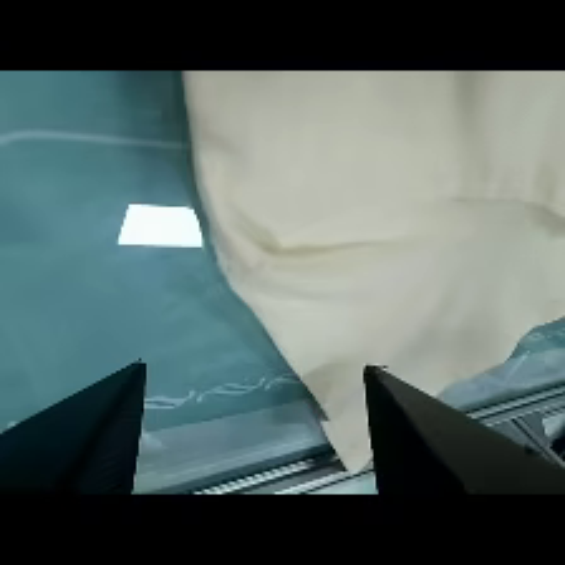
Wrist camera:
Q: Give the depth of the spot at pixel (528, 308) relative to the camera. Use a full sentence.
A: The camera is separated from the spot at pixel (528, 308) by 37.4 cm.
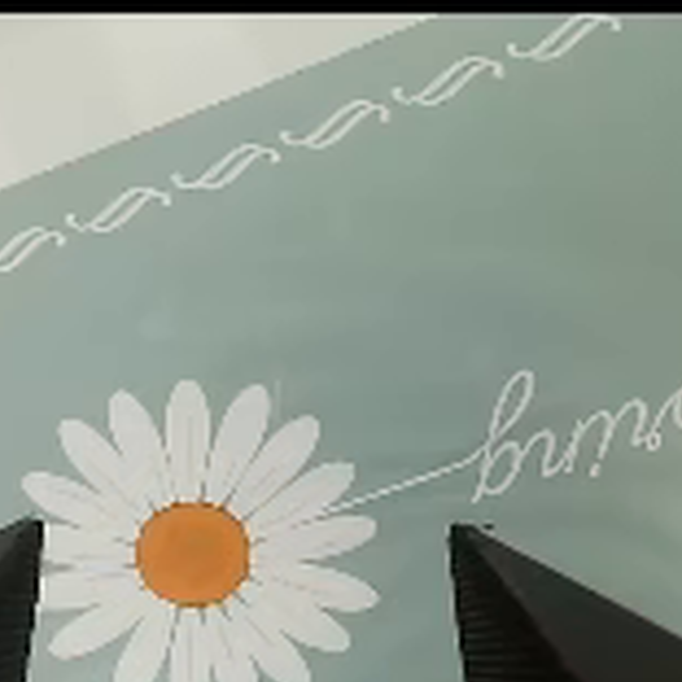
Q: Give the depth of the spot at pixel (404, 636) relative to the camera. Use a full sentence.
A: The camera is separated from the spot at pixel (404, 636) by 34.8 cm.
